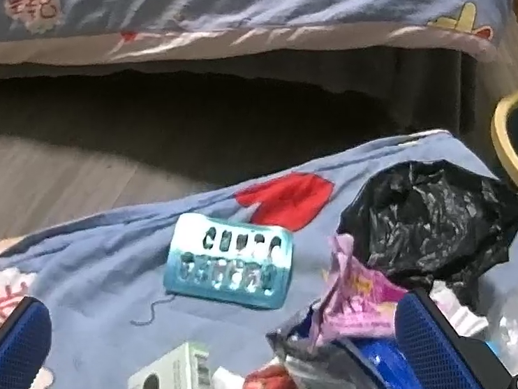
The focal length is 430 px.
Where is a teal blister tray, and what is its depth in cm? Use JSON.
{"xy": [230, 262], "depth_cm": 33.7}
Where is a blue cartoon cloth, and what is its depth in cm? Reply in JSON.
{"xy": [86, 262], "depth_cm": 34.9}
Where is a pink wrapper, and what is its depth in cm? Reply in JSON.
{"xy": [354, 301], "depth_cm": 22.4}
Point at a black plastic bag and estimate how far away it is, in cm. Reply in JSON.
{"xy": [431, 224], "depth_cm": 30.4}
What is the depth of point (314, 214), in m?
0.38
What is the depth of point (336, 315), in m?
0.21
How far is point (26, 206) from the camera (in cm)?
75.6
